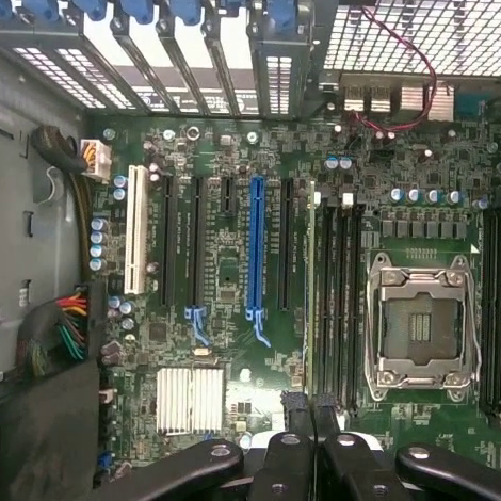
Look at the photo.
If this photo were rotated 360 degrees, which side would the processor socket be on, left or right?
=> right
Would a gripper nudging the processor socket straight to the image's closest side edge push it left or right?
=> right
